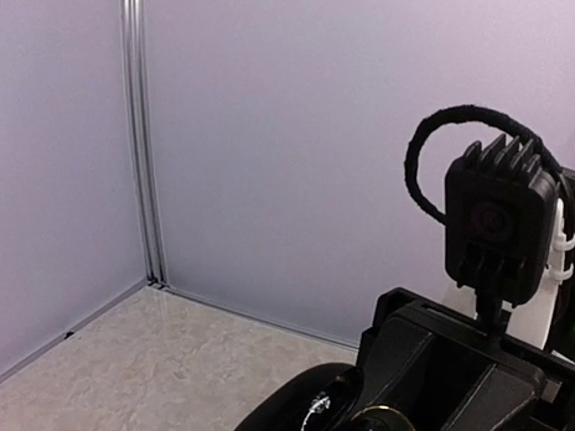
Input: How far does pixel 226,47 lie from the point of view of this shot?
Output: Around 68.7 cm.
Input: Roughly how far is pixel 226,47 from pixel 239,68 in the actual scene?
Output: Somewhere around 4.5 cm.
Input: Distance of pixel 113,426 from the lens?
Output: Pixel 113,426 sits about 50.2 cm away.
Input: Pixel 118,311 and pixel 348,110: which is further from the camera?
Output: I'd go with pixel 118,311.
Input: Can you tell how far pixel 234,384 is from the camera?
Output: Approximately 59.6 cm.
Input: Can you tell how far pixel 321,164 is from the camera?
Output: Around 67.8 cm.
